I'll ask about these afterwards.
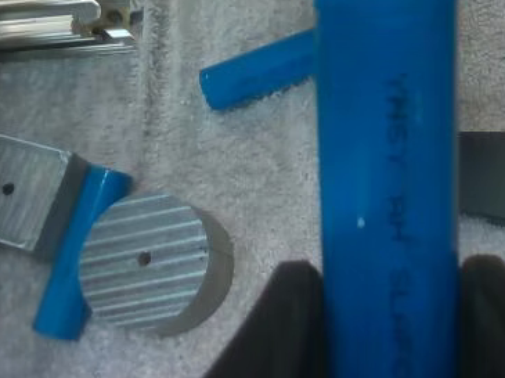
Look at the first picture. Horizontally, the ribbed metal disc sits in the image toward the left.
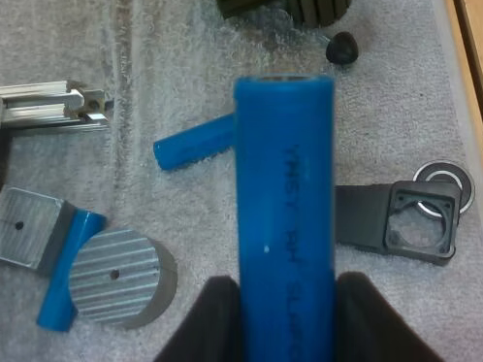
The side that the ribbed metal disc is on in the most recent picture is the left.
